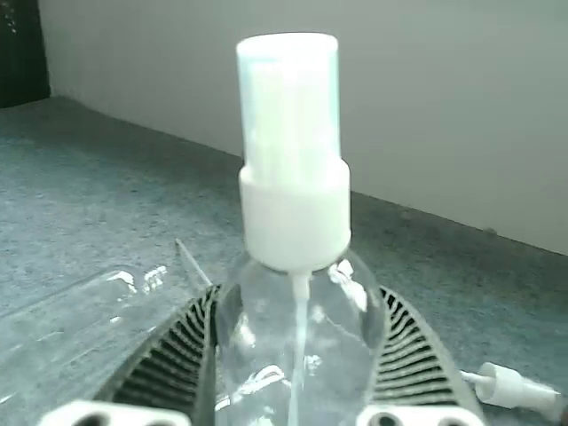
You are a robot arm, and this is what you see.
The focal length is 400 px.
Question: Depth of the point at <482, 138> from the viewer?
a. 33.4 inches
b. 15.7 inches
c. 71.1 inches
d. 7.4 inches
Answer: b. 15.7 inches

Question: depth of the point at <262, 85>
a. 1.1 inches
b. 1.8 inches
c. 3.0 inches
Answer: c. 3.0 inches

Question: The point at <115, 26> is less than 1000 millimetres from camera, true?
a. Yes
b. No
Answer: a. Yes

